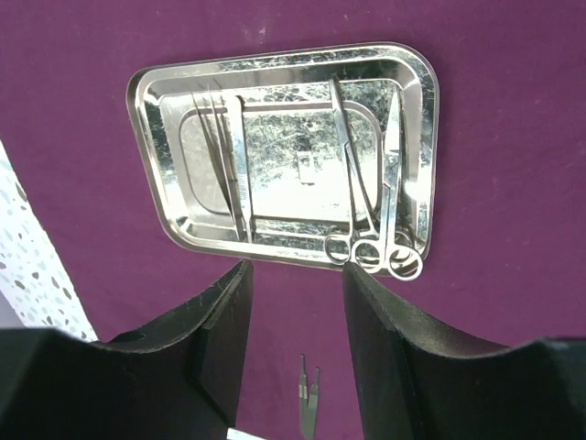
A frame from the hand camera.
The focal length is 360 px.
Prompt: Sideways distance, fingertips to the scissors at (394, 254)?
Response: Right 2.9 inches.

Prompt: Are the gripper and the tray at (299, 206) aligned to within 2 inches?
Response: No.

Prompt: How far forward of the tool tip is the tray, along the tool axis?
Response: 4.7 inches.

